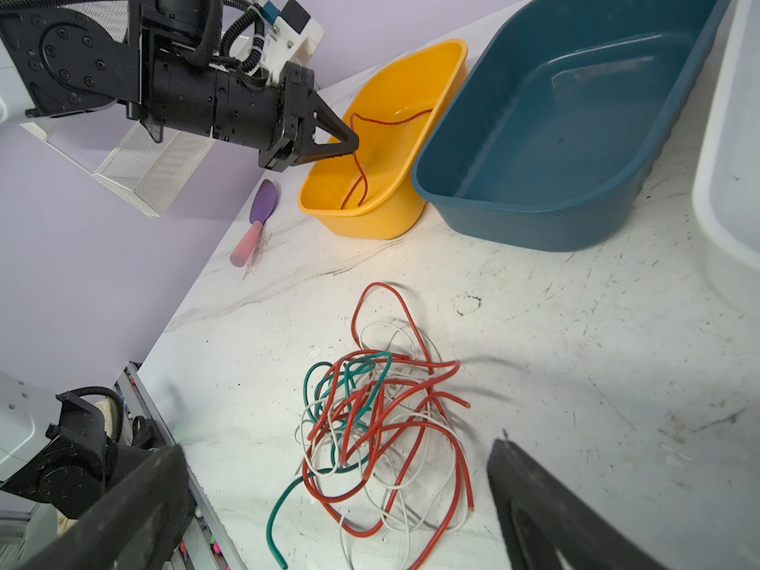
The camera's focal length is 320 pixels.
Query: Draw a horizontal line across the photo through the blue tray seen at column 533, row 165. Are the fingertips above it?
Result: No.
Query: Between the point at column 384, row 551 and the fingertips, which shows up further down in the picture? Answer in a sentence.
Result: In the picture, the point at column 384, row 551 appears further down.
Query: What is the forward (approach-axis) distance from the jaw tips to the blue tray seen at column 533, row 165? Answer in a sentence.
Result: The axial distance from the jaws to the blue tray is 0.243 meters.
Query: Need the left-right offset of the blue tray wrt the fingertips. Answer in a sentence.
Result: Taken left-right from the claw, the blue tray is located 0.189 meters right.
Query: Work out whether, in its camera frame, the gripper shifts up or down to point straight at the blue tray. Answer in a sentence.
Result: As shown by the wrist cam, the gripper reaches the blue tray in aim by moving up.
